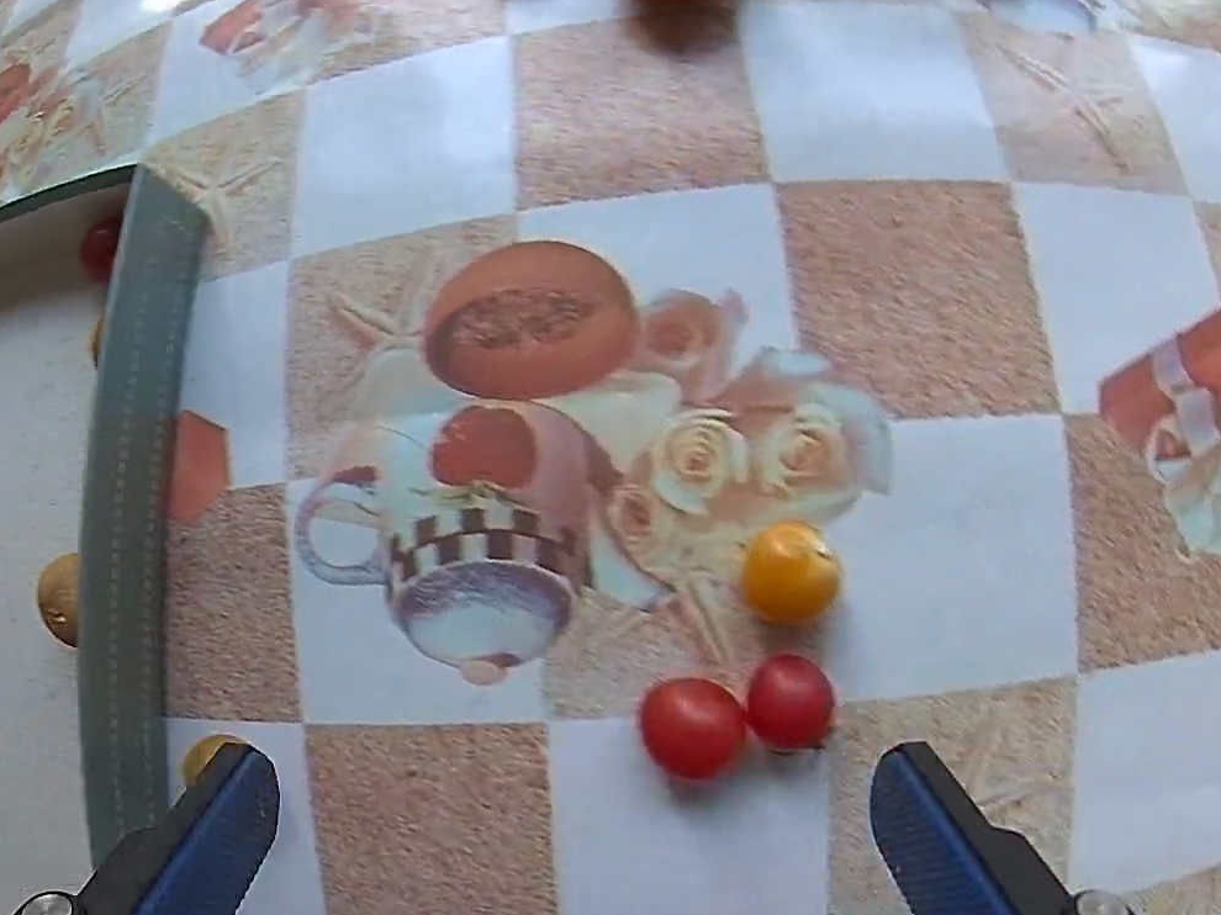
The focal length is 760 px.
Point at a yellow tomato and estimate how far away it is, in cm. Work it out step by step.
Location: (792, 576)
Endpoints: (792, 521), (792, 623)
Span in the image = 623 - 521 = 102 px
Actual span ≈ 2.1 cm
Depth = focal length · actual span / span in the image = 760 · 2.1 / 102 = 15.6 cm
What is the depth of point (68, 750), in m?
0.196
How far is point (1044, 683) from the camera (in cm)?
15.6
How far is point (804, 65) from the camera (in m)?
0.171
